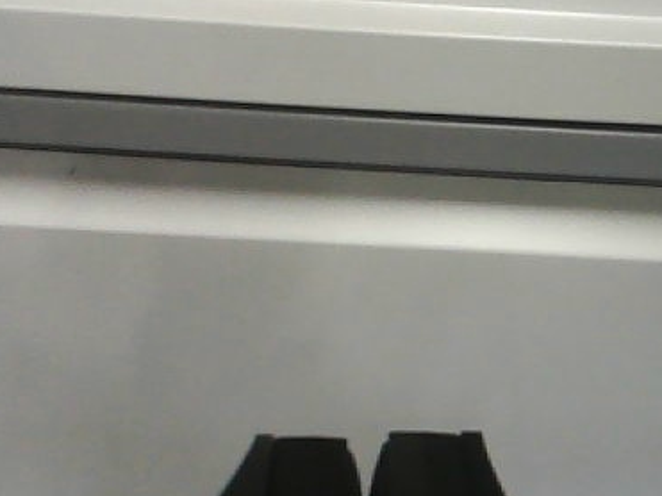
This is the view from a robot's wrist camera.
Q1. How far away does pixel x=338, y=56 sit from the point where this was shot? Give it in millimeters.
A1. about 248 mm

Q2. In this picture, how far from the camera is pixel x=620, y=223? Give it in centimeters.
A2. about 28.4 cm

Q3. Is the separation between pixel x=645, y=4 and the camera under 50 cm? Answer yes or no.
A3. yes

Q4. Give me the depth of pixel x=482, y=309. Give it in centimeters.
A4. about 29.3 cm

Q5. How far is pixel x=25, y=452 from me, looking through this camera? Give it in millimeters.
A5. about 341 mm

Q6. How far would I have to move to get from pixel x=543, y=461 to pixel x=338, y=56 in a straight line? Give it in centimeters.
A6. about 17.7 cm

